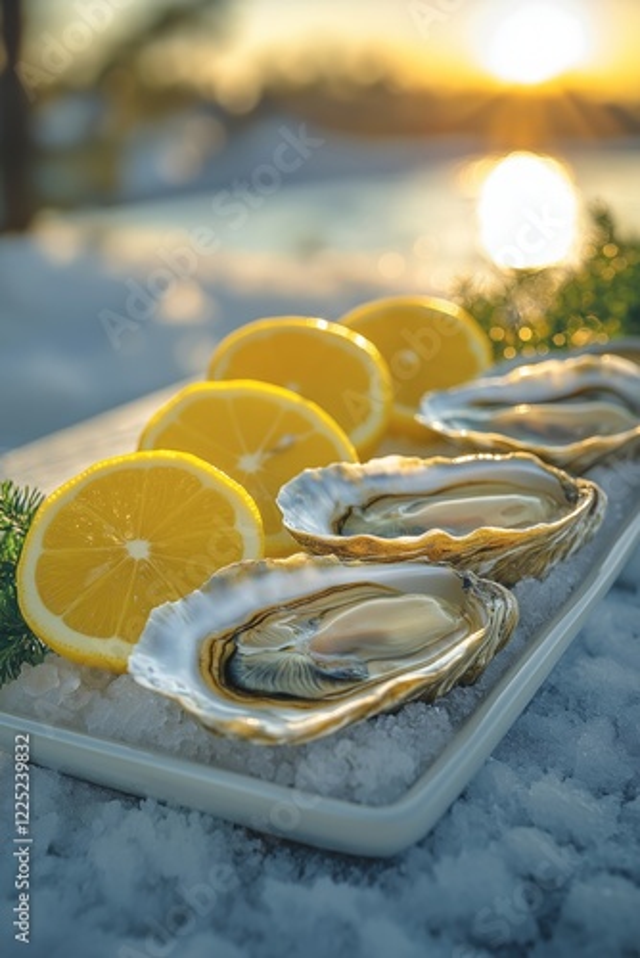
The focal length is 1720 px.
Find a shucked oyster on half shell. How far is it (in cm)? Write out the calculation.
Location: (320, 642)
Opposite edges: (129, 669), (516, 615)
Size in the image = √((516 - 129)² + (669 - 615)²) = 391 px
Real size ≈ 9.2 cm
Depth = focal length · real size / size in the image = 1720 · 9.2 / 391 = 40.5 cm
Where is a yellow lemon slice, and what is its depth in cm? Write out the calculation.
Location: (129, 550)
Opposite edges: (27, 619), (230, 479)
Size in the image = √((230 - 27)² + (619 - 479)²) = 247 px
Real size ≈ 6.3 cm
Depth = focal length · real size / size in the image = 1720 · 6.3 / 247 = 43.9 cm
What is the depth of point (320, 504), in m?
0.467
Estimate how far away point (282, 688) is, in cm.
39.4
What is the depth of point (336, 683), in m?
0.398
